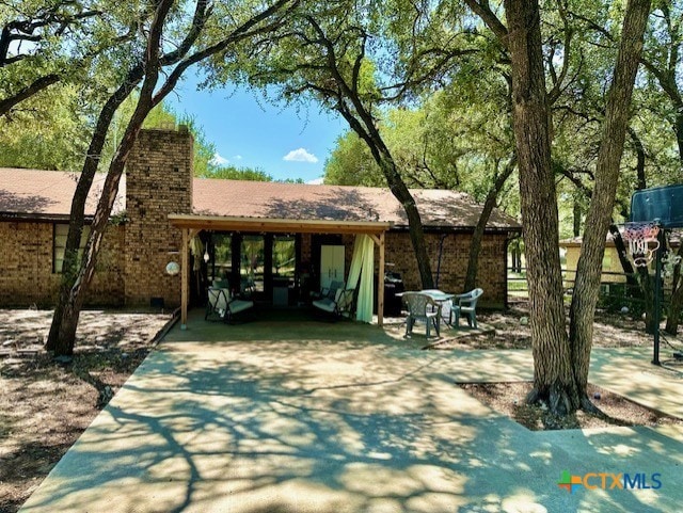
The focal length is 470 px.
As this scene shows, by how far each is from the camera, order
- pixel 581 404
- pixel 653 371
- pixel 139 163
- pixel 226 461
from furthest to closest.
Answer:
pixel 139 163
pixel 653 371
pixel 581 404
pixel 226 461

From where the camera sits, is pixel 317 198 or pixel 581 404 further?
pixel 317 198

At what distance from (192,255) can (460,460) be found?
1037cm

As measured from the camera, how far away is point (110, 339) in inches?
336

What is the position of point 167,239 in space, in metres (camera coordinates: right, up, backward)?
(-4.62, 0.45, -12.41)

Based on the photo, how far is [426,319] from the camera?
961 cm

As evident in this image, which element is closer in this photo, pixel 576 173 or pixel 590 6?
pixel 590 6

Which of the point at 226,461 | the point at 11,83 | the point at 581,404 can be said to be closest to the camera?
the point at 226,461

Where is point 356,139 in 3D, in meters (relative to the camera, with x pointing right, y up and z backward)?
(0.82, 6.23, -24.91)

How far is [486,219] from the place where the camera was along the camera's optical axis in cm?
1329

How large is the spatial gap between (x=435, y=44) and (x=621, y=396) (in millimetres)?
9105

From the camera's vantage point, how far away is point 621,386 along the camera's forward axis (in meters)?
6.35

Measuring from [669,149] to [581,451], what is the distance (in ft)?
45.0

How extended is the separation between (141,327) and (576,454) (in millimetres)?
8341

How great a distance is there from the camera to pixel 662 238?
7.88 metres

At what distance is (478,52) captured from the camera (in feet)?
35.7

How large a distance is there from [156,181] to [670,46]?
12714mm

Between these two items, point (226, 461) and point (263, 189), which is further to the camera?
point (263, 189)

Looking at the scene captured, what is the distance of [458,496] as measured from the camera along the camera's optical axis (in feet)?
11.1

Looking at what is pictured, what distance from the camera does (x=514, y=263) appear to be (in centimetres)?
3778

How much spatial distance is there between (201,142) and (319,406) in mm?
27936

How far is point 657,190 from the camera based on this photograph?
7.52 meters

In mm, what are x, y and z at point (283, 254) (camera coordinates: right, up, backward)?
(-1788, 66, -14422)
